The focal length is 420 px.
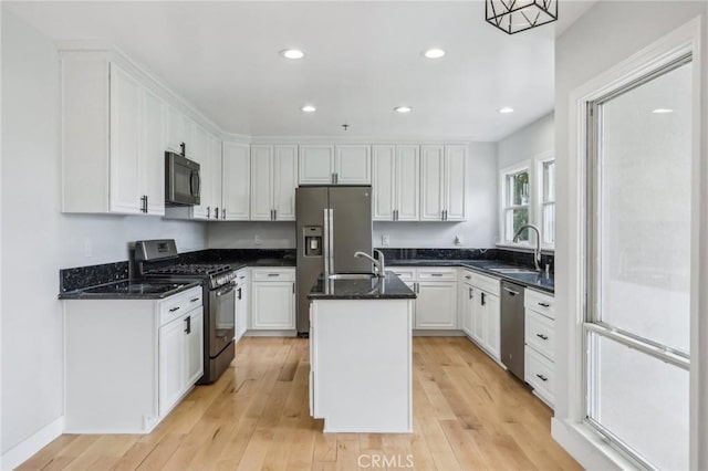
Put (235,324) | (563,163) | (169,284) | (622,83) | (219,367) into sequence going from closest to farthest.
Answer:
(622,83) < (563,163) < (169,284) < (219,367) < (235,324)

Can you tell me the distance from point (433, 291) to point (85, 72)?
3.88 m

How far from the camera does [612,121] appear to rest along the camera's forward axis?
2.25 meters

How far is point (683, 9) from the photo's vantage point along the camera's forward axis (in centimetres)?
164

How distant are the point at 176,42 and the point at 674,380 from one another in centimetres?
317

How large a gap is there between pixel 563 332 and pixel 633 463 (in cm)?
73

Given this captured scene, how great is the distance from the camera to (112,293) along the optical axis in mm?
2627

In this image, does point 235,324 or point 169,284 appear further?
point 235,324

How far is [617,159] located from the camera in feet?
7.27

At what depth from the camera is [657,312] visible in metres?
1.92

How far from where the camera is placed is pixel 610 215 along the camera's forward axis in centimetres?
227

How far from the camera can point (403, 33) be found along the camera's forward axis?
2.49m

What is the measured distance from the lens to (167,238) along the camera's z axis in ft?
13.8

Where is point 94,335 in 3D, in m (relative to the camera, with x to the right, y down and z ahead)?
(-1.60, 0.62, 2.62)

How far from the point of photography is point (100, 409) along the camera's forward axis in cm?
261

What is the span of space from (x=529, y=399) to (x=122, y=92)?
3580 millimetres

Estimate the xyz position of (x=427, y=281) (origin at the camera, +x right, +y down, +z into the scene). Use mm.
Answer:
(868, 542, 5000)

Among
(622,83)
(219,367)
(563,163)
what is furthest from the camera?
(219,367)

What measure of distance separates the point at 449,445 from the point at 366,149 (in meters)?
3.66

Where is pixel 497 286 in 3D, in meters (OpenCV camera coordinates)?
(1.33, 0.48, 3.93)

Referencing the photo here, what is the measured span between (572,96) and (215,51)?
2.20 m

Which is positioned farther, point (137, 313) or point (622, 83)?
point (137, 313)
